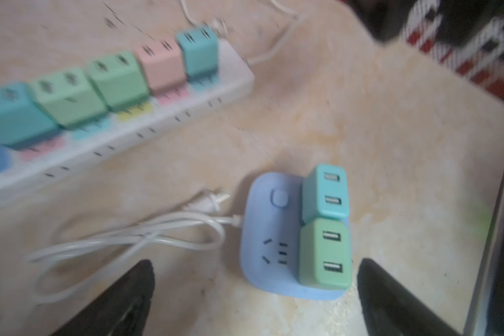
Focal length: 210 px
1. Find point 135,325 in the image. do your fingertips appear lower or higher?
higher
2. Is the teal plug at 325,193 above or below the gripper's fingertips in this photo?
above
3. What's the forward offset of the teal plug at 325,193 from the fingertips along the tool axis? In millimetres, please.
70 mm
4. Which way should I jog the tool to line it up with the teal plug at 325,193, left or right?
right
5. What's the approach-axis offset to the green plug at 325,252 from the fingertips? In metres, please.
0.037 m
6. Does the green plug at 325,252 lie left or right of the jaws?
right
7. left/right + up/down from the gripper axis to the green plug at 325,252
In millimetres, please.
right: 48 mm, down: 33 mm
